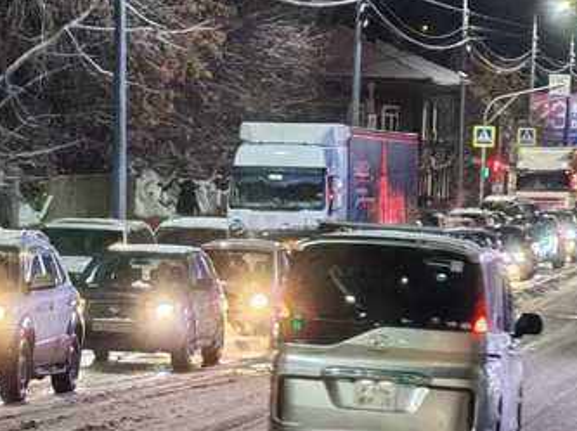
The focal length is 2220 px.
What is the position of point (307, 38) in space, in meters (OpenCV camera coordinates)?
(0.62, -5.84, 73.49)

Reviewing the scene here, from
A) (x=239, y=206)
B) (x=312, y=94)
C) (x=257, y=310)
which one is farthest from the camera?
(x=312, y=94)

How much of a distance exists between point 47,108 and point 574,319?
2233 cm

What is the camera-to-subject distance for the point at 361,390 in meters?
16.4

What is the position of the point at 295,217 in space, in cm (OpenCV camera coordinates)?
(15, 4, 4711)

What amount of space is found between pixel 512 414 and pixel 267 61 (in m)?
52.7

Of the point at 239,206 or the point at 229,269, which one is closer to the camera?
the point at 229,269

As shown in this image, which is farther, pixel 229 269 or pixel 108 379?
pixel 229 269

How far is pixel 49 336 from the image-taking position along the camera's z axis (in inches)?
906

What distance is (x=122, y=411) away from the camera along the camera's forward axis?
70.0ft

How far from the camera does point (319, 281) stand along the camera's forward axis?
656 inches

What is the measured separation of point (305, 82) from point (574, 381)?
5040 cm

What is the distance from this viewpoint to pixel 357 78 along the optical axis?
52818 mm

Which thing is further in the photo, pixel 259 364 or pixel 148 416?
pixel 259 364

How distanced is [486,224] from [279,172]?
9.82 m

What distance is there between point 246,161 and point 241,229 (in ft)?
22.5

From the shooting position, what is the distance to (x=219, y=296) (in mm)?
29605

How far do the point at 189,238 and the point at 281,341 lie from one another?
2287 centimetres

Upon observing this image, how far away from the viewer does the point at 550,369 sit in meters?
30.3

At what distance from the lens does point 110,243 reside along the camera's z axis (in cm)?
3620

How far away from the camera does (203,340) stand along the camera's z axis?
94.7 ft

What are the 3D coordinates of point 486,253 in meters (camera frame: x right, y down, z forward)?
(1.53, 0.30, 17.29)

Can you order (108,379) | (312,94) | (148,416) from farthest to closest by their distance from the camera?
1. (312,94)
2. (108,379)
3. (148,416)
